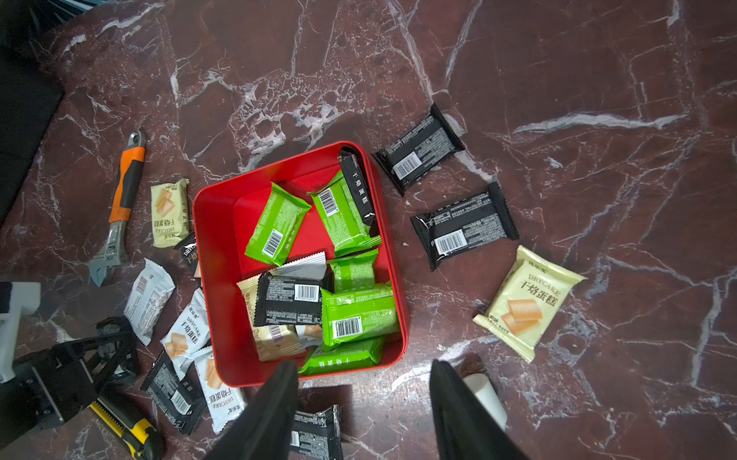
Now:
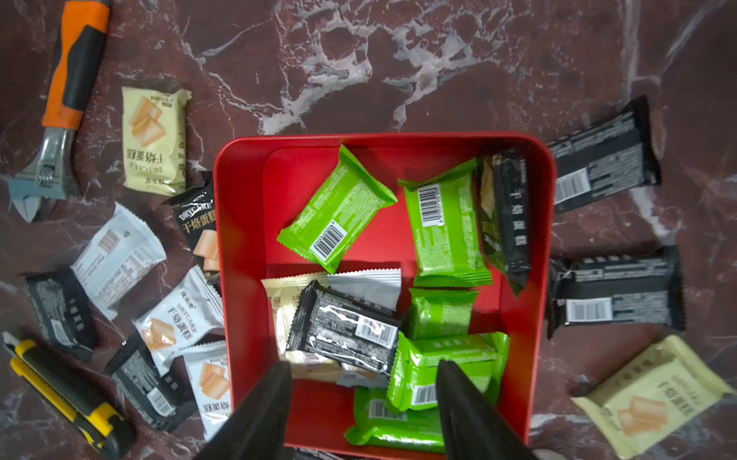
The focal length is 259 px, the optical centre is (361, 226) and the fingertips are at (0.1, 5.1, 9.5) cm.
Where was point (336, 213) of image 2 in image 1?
[274, 224]
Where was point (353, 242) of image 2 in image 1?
[292, 242]
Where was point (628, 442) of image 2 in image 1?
[521, 342]
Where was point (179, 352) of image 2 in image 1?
[191, 357]
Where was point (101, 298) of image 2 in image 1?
[139, 328]
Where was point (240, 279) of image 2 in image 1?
[221, 286]
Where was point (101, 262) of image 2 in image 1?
[138, 301]
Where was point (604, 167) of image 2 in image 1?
[425, 147]
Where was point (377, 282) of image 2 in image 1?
[311, 265]
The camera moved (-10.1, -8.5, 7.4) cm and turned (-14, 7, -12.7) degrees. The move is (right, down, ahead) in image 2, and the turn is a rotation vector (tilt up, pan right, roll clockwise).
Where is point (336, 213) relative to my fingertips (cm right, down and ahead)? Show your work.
In image 1: (274, 224)
Lens distortion: small
Without the rotation = (274, 224) rotated by (14, -7, 12.7) degrees = (243, 133)
Shift in x = 243 - 336 = -93 px
Pixels from centre = 243 - 361 = -118 px
Depth = (focal length * move right - pixels from centre * move ahead) / shift = (259 * (-10.1) - (-118) * 7.4) / (-93) = (-2615.9 - (-873.2)) / (-93) = -1742.7 / (-93) = 18.7 cm
Right of the camera ~ -1.9 cm
Down from the camera ~ -0.8 cm
From the fingertips = (right, down, depth) - fingertips = (-1.9, -0.8, 18.7) - (0.1, 5.1, 9.5) = (-2.0, -5.9, 9.2) cm
Between the fingers? no
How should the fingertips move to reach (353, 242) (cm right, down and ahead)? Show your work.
In image 1: (292, 242)
Lens distortion: small
Without the rotation = (292, 242) rotated by (14, -7, 12.7) degrees = (260, 157)
Shift in x = 260 - 353 = -93 px
Pixels from centre = 260 - 361 = -101 px
Depth = (focal length * move right - pixels from centre * move ahead) / shift = (259 * (-10.1) - (-101) * 7.4) / (-93) = (-2615.9 - (-747.4)) / (-93) = -1868.5 / (-93) = 20.1 cm
Right of the camera = (x - centre x) * depth / focal length = (353 - 361) * 20.1 / 259 = -0.6 cm
Down from the camera = (y - centre y) * depth / focal length = (242 - 226) * 20.1 / 259 = 1.2 cm
From the fingertips = (right, down, depth) - fingertips = (-0.6, 1.2, 20.1) - (0.1, 5.1, 9.5) = (-0.7, -3.9, 10.6) cm
Between the fingers? no
